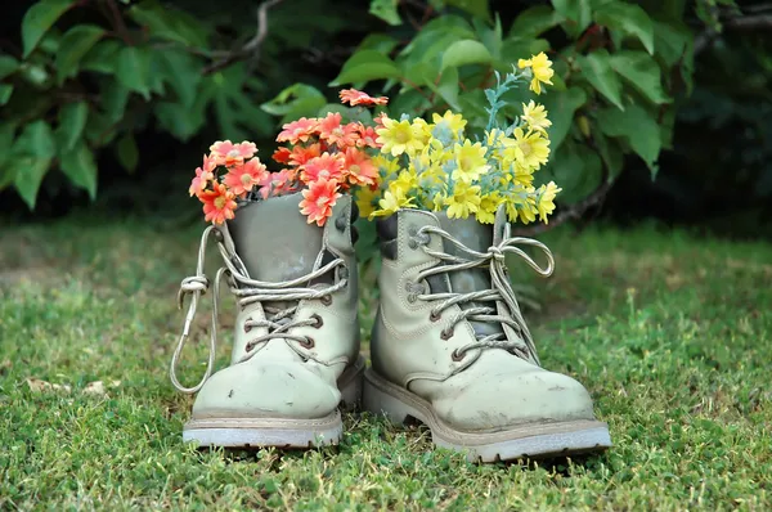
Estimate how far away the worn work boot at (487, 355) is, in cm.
261.8
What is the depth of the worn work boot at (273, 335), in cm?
263.4
